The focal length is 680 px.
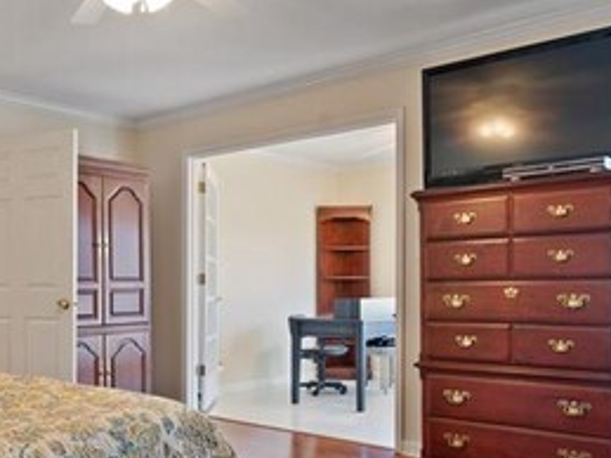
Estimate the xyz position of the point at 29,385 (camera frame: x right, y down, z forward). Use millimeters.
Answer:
(-1115, 632, 2636)

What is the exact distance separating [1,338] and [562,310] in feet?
11.5

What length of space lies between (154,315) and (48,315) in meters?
1.38

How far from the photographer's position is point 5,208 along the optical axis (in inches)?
177

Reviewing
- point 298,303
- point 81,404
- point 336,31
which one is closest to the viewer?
point 81,404

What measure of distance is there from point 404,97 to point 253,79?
109 centimetres

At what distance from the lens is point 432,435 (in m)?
3.49

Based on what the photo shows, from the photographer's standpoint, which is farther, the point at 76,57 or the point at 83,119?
the point at 83,119

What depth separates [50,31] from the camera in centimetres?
374

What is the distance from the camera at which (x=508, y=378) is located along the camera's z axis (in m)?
3.28

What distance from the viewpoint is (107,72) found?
451 centimetres

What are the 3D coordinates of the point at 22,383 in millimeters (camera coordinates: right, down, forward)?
(-1165, 635, 2685)

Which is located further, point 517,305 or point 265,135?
point 265,135

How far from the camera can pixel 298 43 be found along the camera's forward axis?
406cm

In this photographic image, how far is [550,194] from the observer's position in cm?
322

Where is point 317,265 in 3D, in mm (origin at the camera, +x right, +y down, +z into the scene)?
(104, 428, 7763)

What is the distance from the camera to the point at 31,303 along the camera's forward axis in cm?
432

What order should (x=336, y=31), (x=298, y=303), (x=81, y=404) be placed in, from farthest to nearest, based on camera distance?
(x=298, y=303), (x=336, y=31), (x=81, y=404)

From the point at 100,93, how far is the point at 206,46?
1325 millimetres

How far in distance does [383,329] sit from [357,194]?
221 cm

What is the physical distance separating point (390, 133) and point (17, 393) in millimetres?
4602

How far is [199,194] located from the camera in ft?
18.1

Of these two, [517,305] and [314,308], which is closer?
[517,305]
